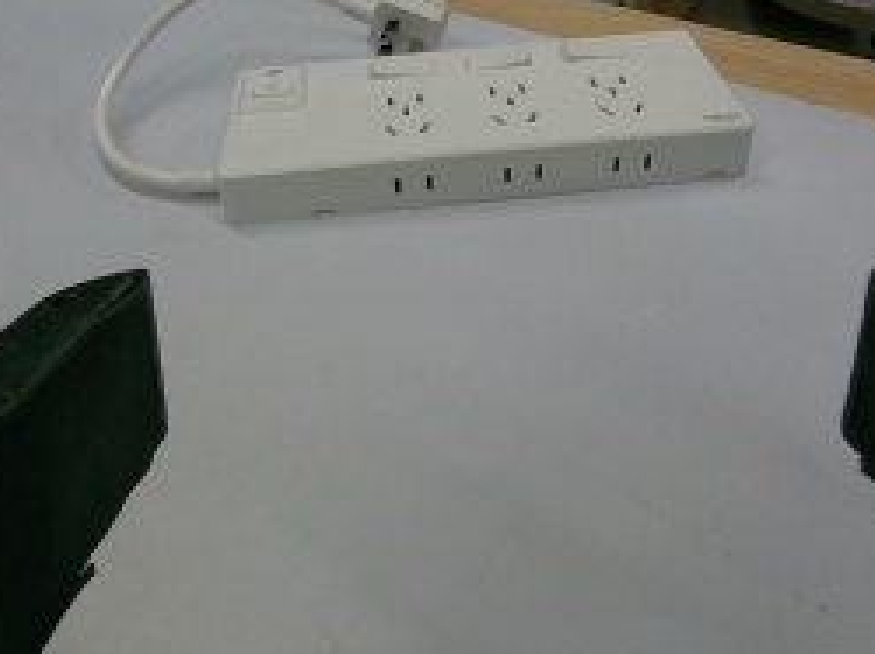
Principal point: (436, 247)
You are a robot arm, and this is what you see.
Query: What is the camera-relative position of the plug, in inches, with the axes x right, y up, z backward?
Result: (-0.6, 4.4, -14.8)
Query: quick one: x, y, z of the power strip from the camera in inches? axes x right, y up, z backward.
Result: (2.2, 2.1, -12.1)
